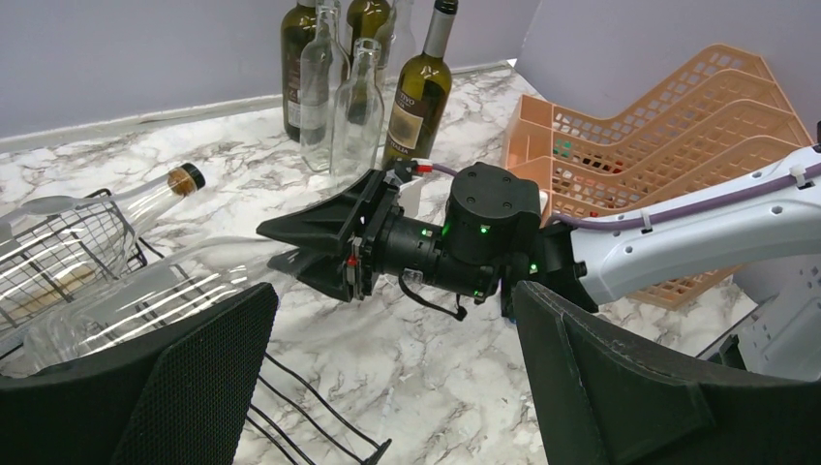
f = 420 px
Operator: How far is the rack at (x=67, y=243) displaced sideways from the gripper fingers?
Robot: Left: 31.6 centimetres.
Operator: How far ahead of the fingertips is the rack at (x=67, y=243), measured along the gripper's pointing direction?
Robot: About 16.6 centimetres.
